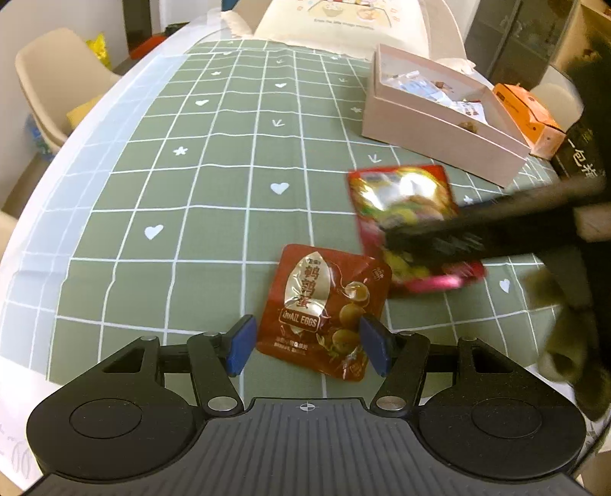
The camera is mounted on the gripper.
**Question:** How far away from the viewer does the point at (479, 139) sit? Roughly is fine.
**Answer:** About 24 centimeters from the camera.

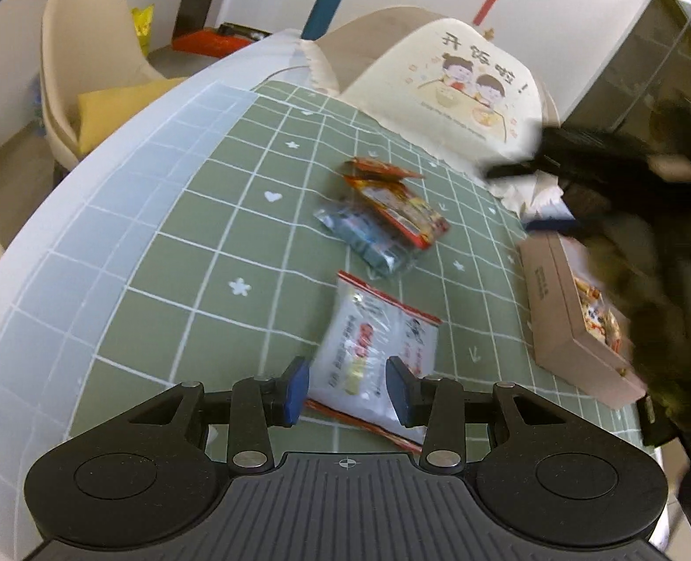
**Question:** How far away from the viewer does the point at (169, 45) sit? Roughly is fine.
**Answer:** About 237 centimeters from the camera.

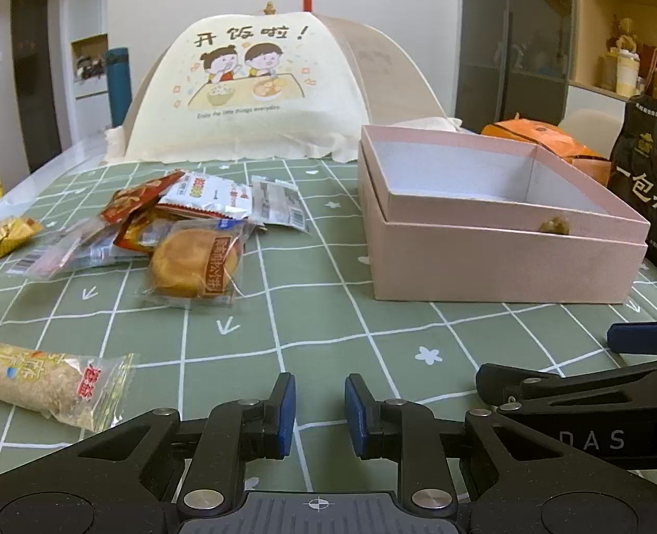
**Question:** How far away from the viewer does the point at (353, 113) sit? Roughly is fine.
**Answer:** About 50 centimeters from the camera.

